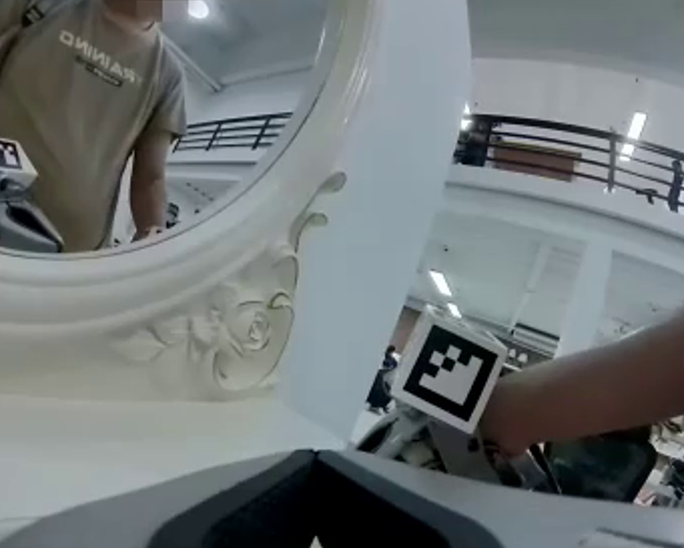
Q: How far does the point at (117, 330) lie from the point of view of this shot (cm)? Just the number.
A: 19.9
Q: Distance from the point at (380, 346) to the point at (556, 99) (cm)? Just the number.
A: 444.4
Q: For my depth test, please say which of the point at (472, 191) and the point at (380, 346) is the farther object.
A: point at (472, 191)
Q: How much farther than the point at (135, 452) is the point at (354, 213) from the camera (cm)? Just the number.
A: 35.2
